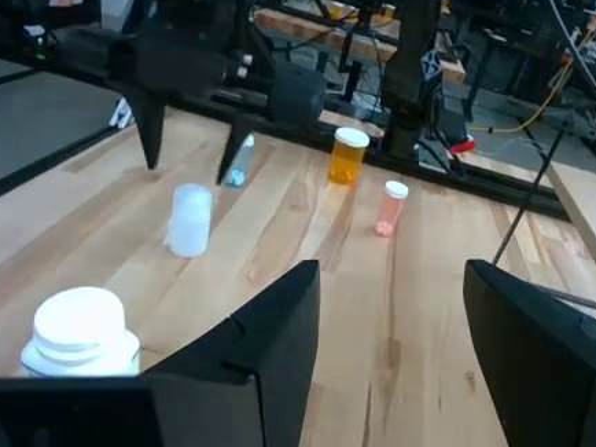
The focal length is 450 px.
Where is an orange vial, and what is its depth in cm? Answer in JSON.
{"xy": [350, 139], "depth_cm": 59.2}
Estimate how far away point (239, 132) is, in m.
0.354
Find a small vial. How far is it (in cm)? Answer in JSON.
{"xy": [396, 189], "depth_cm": 50.9}
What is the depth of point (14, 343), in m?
0.293
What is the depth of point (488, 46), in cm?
405.7
